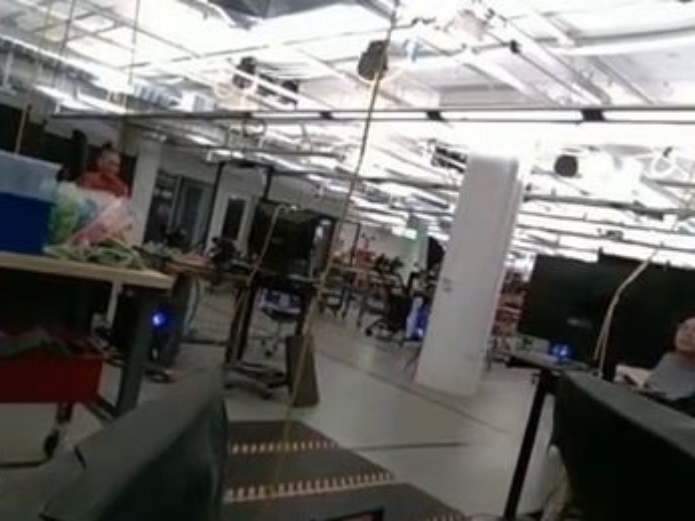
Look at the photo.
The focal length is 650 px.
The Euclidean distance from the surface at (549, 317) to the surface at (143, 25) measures 166.7 inches.
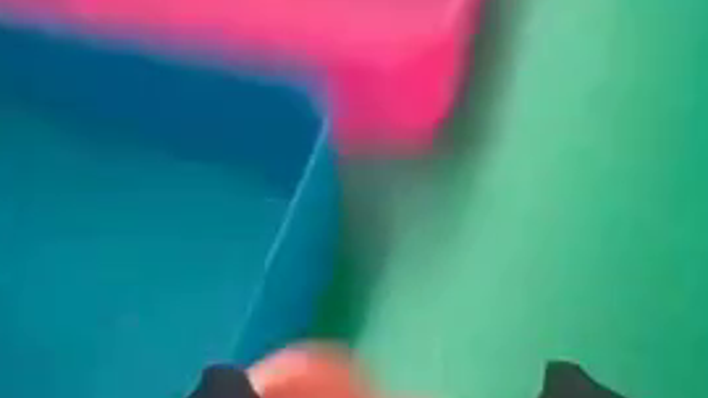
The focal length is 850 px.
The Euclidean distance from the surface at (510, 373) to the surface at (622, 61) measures 4.9 inches.
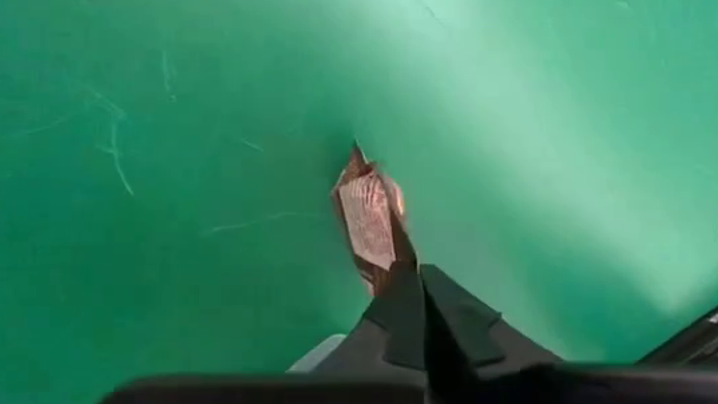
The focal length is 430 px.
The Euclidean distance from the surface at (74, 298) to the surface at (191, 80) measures 5.8 inches.
